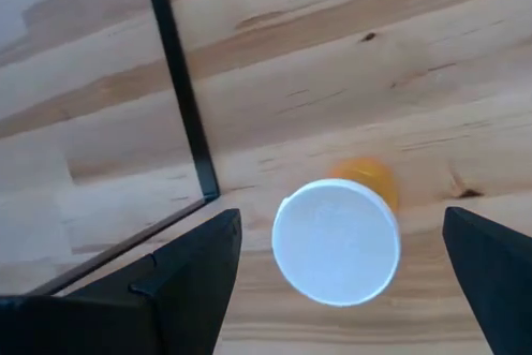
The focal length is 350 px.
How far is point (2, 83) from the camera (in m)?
0.23
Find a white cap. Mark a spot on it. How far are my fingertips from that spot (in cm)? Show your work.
Where the fingertips would meet: at (349, 222), depth ≈ 10.9 cm
White cap: at (335, 231), depth ≈ 11.9 cm
Forward = object depth − fingertip depth = 11.9 − 10.9 = 1.0 cm
Right of the fingertips ≈ -0.4 cm
Down from the fingertips ≈ 0.5 cm
Straight-line distance = √(forward² + right² + down²) = √(1.0² + (-0.4)² + 0.5²) = 1.2 cm
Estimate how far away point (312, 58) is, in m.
0.18
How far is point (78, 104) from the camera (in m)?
0.22
